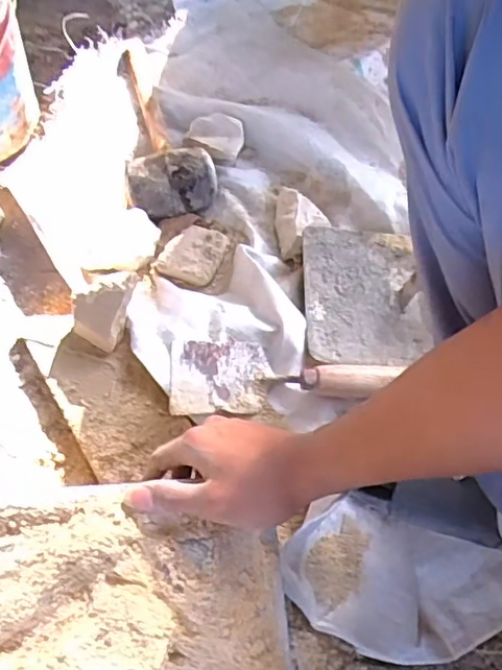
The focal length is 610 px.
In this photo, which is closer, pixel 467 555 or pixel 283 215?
pixel 467 555

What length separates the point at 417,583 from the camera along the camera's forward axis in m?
0.56

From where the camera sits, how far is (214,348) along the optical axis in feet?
1.91

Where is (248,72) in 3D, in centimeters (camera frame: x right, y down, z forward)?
(-0.3, -33.4, 77.3)

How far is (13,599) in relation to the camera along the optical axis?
394 mm

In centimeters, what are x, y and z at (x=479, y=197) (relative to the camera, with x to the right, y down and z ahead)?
(12.0, -7.2, 32.5)

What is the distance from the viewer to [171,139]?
747 millimetres

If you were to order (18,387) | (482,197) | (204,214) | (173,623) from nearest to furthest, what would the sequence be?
1. (482,197)
2. (173,623)
3. (18,387)
4. (204,214)

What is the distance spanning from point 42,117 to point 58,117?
35mm

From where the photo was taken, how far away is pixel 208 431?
447mm

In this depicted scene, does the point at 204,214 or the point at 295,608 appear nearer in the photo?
the point at 295,608

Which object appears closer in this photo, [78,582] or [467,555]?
[78,582]

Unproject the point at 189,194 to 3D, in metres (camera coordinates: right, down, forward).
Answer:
(-0.069, -0.157, 0.676)

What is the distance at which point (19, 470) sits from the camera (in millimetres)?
567

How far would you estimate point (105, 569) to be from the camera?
0.41m

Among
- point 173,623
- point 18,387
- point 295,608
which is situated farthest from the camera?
point 18,387

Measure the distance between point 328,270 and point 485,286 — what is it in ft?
1.00

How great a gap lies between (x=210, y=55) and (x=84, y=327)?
1.379ft

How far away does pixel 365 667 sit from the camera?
529 millimetres

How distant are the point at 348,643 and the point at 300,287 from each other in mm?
343

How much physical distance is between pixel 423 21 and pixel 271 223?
423 millimetres

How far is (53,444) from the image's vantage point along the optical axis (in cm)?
58.1

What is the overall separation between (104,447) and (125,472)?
30 millimetres
